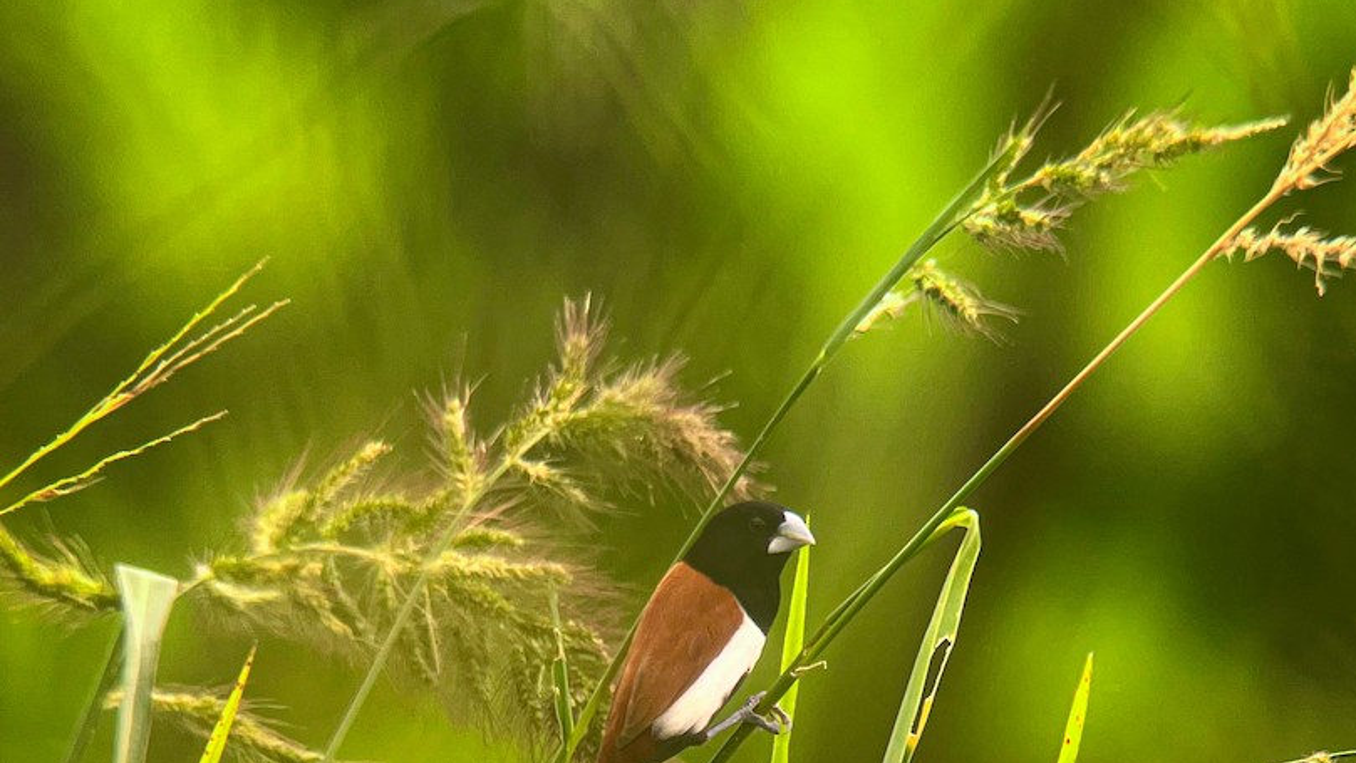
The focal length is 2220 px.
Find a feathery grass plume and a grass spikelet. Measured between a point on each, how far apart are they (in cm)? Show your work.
Feathery grass plume: pixel (496, 540), depth: about 62.3 cm
Grass spikelet: pixel (1088, 173), depth: about 56.6 cm
Offset across the image: about 18.2 cm
Depth offset = 62.3 - 56.6 = 5.7 cm
Straight-line distance = sqrt(offset across the image^2 + depth offset^2) = sqrt(18.2^2 + 5.7^2) = 19.1 cm
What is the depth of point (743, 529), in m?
0.66
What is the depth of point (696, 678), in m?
0.62
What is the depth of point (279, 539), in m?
0.57
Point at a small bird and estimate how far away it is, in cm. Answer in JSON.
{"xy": [696, 651], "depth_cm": 62.3}
